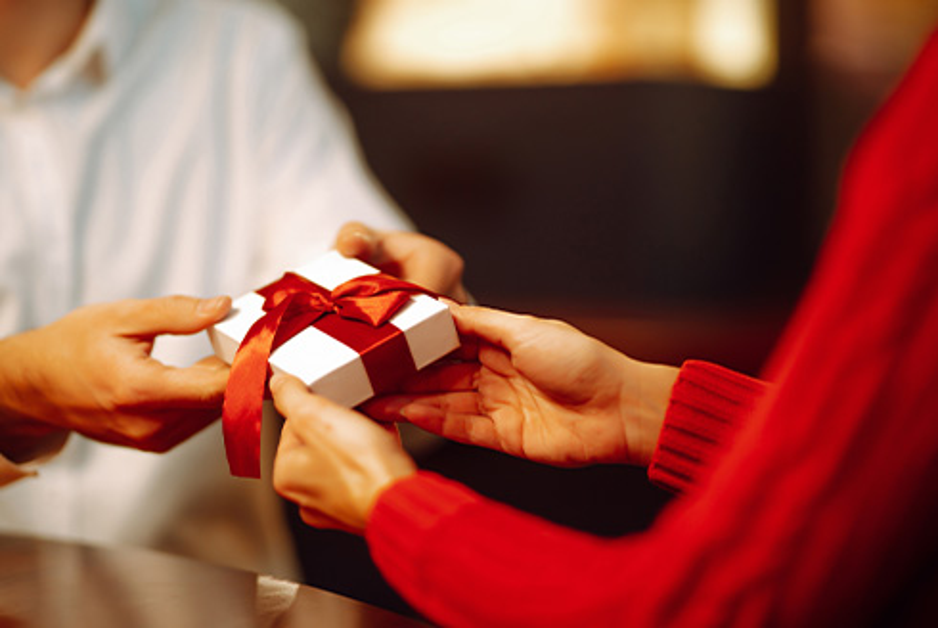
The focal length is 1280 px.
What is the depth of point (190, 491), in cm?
104.3
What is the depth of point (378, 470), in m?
0.641
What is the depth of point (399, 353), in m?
0.755
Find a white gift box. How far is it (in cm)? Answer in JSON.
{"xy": [332, 353], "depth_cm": 74.0}
